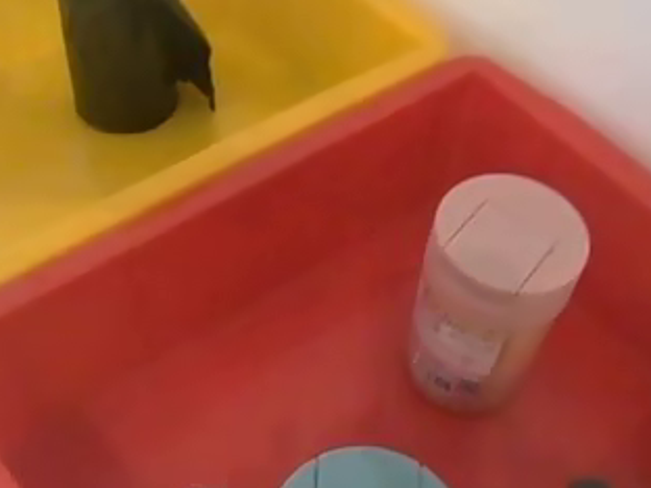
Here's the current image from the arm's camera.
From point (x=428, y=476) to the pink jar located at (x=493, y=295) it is 6.7 cm.
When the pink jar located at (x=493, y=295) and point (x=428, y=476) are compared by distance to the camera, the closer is point (x=428, y=476).
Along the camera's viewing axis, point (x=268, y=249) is 31.0 cm out.
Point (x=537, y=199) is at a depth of 26.6 cm.
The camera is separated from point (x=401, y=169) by 33.8 cm.
